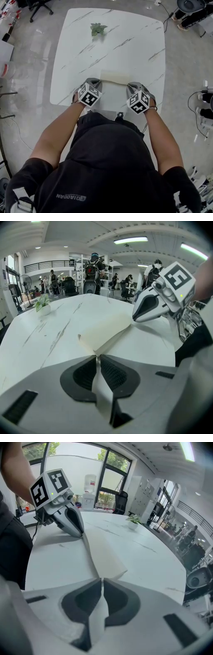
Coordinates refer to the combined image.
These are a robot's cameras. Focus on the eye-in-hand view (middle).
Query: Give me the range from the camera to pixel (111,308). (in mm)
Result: 307
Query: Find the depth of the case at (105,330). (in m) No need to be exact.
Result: 0.16
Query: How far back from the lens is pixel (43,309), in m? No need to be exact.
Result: 0.18
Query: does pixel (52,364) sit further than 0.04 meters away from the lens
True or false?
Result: True
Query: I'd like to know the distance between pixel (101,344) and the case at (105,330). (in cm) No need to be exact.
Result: 4
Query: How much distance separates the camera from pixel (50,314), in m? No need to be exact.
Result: 0.21
